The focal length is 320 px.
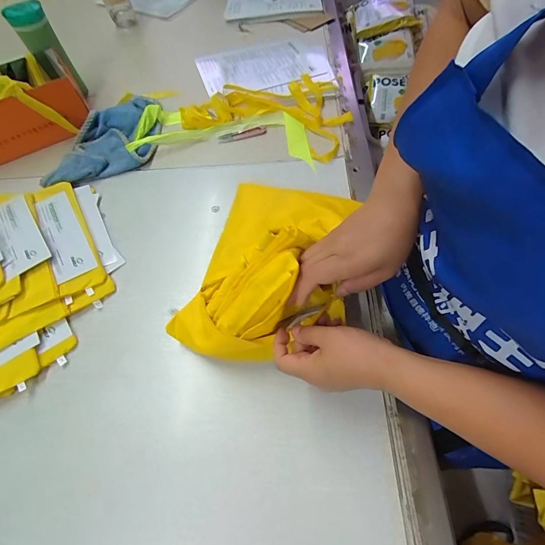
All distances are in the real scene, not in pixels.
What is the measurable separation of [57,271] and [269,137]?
47.7cm

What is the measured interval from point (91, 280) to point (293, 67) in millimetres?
704

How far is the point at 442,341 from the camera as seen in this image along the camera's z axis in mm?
328

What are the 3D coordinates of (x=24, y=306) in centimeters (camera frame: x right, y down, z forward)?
(-37.3, 5.1, 48.1)

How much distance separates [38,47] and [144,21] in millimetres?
480

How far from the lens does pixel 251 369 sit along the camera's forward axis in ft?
1.43

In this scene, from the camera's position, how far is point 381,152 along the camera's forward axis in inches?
53.31

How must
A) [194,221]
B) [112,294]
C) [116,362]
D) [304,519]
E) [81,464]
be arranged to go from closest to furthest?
1. [304,519]
2. [81,464]
3. [116,362]
4. [112,294]
5. [194,221]

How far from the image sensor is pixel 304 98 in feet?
2.44

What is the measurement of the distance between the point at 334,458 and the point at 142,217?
0.49 meters

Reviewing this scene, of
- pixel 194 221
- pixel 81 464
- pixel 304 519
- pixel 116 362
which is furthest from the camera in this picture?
pixel 194 221

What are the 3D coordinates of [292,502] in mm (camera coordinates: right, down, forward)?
(23, 258, 360)

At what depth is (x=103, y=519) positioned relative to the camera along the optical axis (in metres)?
0.37

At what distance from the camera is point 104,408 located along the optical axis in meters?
0.43

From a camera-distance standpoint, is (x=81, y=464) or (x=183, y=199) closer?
(x=81, y=464)

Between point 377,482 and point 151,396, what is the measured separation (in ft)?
0.98

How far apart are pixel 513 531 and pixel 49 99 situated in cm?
162.6

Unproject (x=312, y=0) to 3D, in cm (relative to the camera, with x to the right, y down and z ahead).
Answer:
(13.3, -89.3, 105.3)

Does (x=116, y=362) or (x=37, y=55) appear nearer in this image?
(x=116, y=362)

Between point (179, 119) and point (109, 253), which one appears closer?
point (109, 253)

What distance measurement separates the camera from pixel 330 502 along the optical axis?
14.06 inches

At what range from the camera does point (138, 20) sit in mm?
1054

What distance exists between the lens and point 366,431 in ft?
1.27
